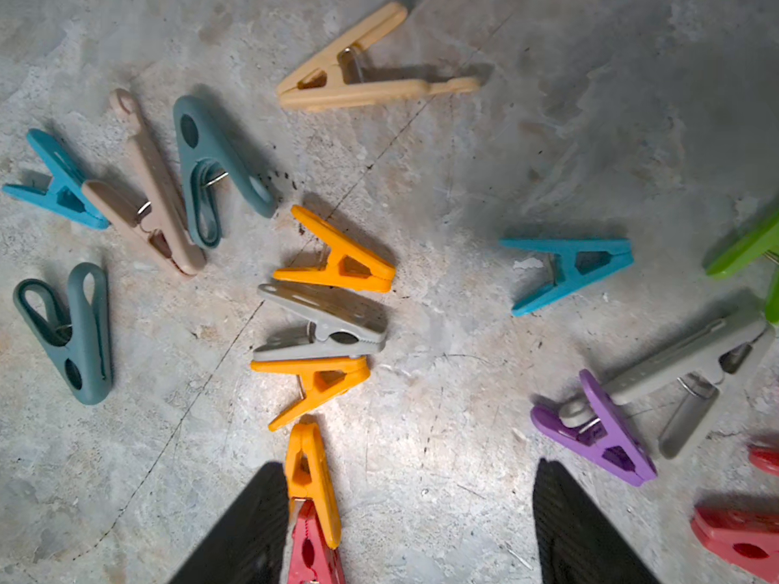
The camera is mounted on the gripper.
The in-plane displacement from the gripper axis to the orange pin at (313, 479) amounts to 36 millimeters to the left and 78 millimeters down.
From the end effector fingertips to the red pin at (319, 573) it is 123 millimeters.
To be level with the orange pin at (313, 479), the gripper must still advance 59 millimeters.
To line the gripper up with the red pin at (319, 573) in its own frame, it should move 33 millimeters to the left and 110 millimeters down.
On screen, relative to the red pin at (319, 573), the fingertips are higher.
